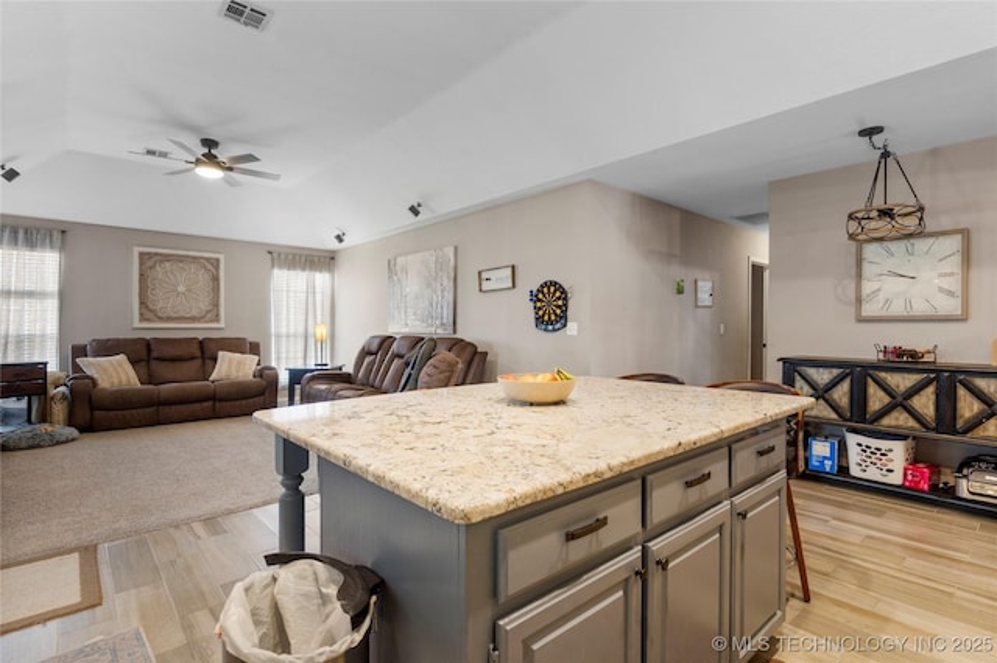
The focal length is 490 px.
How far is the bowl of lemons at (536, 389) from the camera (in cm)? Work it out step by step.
Opposite edges: (502, 391), (575, 384)
Physical size ≈ 27.0 cm
Apparent size = √((575 − 502)² + (391 − 384)²) = 73 px
Distance = focal length × physical size / apparent size = 490 × 27.0 / 73 = 181.2 cm
